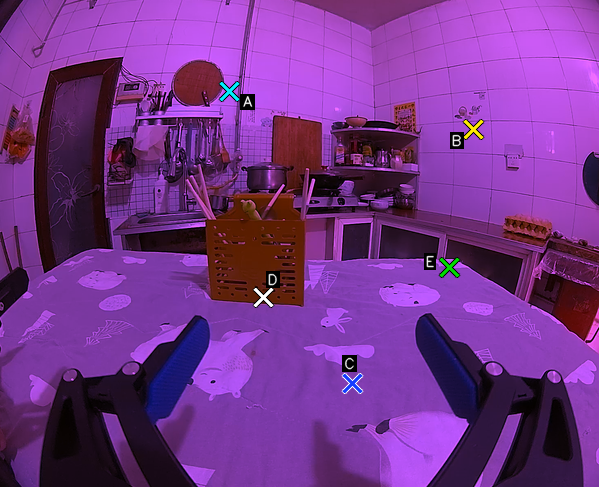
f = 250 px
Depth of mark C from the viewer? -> 21.2 centimetres.
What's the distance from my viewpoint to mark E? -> 52.3 centimetres.
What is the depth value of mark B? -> 135.4 centimetres.
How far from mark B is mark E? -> 149.5 centimetres.
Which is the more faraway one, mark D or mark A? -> Mark A.
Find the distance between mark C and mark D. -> 20.3 centimetres.
